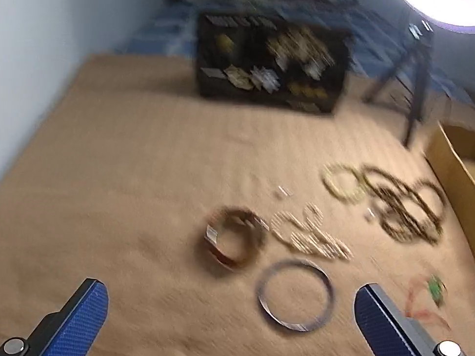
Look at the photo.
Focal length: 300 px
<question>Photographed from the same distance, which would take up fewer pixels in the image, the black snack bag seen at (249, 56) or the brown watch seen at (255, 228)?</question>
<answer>The brown watch.</answer>
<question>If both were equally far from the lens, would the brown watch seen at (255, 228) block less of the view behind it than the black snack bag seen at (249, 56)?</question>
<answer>Yes.</answer>
